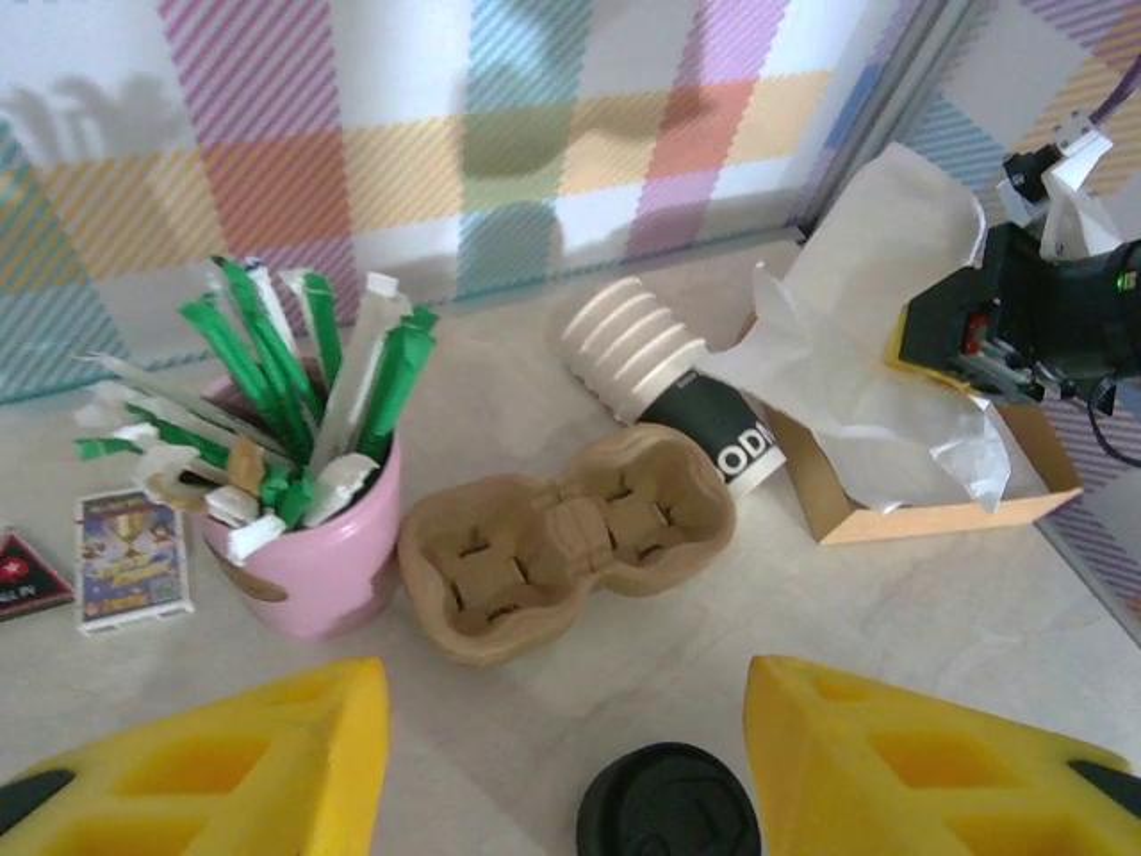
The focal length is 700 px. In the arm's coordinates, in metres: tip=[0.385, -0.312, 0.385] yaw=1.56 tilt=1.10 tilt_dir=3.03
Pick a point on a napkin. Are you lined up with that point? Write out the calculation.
Napkin: at (856, 304)
Spot straight below the gripper: below the image
Offset right in the image ~ 0.206 m
Offset up in the image ~ 0.271 m
Image right, in the arm's axes = (cos(yaw), sin(yaw)) = (cos(1.56), sin(1.56)) = (0.011, 1.000)
Image up, in the arm's axes = (-sin(yaw), cos(yaw)) = (-1.000, 0.011)
Move = offset right * image right + offset up * image up = 0.206 * (0.011, 1.000) + 0.271 * (-1.000, 0.011) = (-0.269, 0.209) m
New position = tip + move = (0.385, -0.312) + (-0.269, 0.209) = (0.116, -0.103) m
Distance to move = sqrt((-0.269)**2 + 0.209**2) = 0.341 m
Lined up (within 0.02 m)? 0.341 >= 0.02, so no
